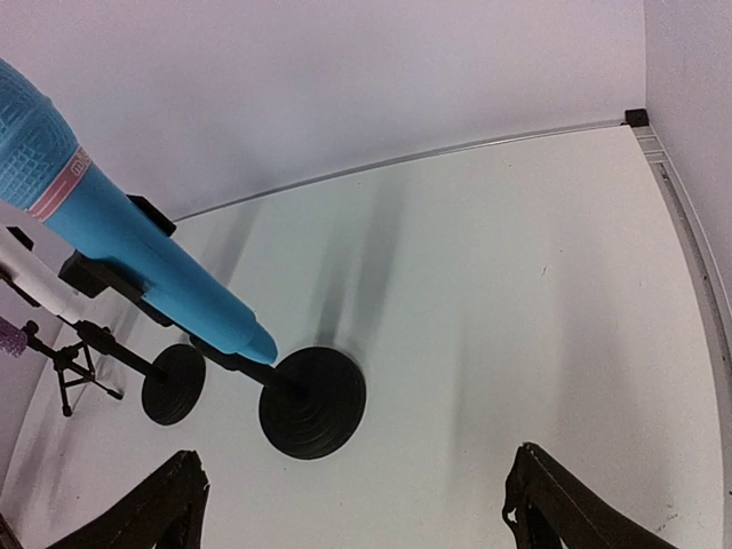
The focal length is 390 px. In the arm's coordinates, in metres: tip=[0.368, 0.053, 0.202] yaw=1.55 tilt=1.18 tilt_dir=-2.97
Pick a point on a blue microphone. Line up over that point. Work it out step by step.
Blue microphone: pixel (126, 235)
Going straight down, the gripper lands at: (477, 510)
Gap right in the picture ~ -0.090 m
Gap up in the picture ~ 0.091 m
Picture right, in the arm's axes = (cos(yaw), sin(yaw)) = (cos(1.55), sin(1.55)) = (0.021, 1.000)
Picture up, in the arm's axes = (-sin(yaw), cos(yaw)) = (-1.000, 0.021)
Move = gap right * picture right + gap up * picture up = -0.090 * (0.021, 1.000) + 0.091 * (-1.000, 0.021) = (-0.093, -0.088) m
New position = tip + move = (0.368, 0.053) + (-0.093, -0.088) = (0.275, -0.035) m
Length of the move = sqrt((-0.093)**2 + (-0.088)**2) = 0.128 m
Lined up before moving (within 0.02 m)? 0.128 >= 0.02, so no
